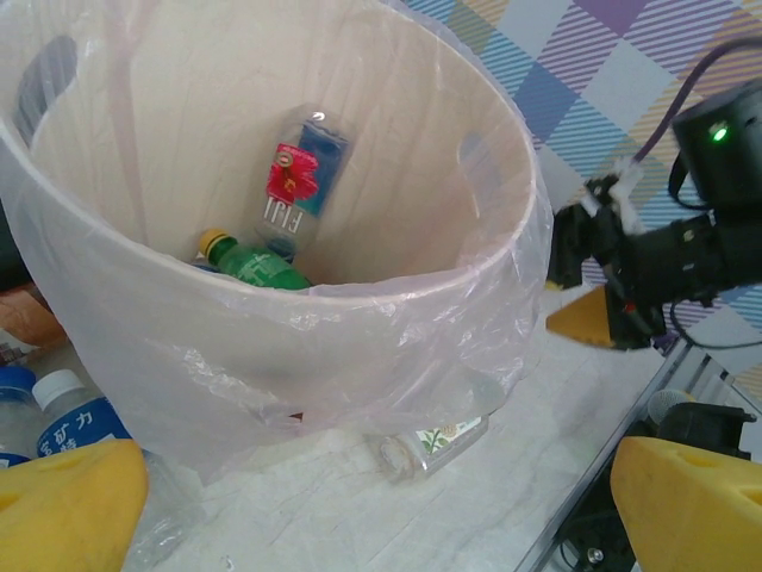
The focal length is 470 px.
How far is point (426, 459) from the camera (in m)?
0.401
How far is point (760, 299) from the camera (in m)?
0.614
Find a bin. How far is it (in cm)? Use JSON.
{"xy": [147, 107], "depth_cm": 31.7}
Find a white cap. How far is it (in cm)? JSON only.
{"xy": [62, 381], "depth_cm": 35.0}
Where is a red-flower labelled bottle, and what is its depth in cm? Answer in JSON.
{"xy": [313, 149], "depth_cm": 37.3}
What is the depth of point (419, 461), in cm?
40.5
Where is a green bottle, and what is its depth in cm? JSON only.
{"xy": [257, 267], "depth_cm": 39.1}
